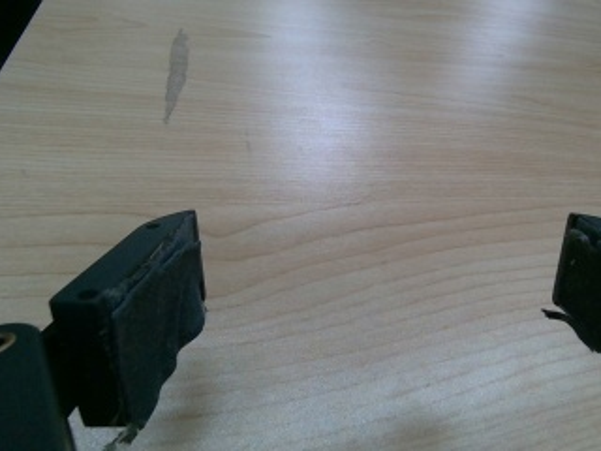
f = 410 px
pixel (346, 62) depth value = 25 cm
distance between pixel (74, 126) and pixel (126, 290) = 13 cm
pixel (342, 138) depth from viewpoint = 20 cm
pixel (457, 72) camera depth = 26 cm
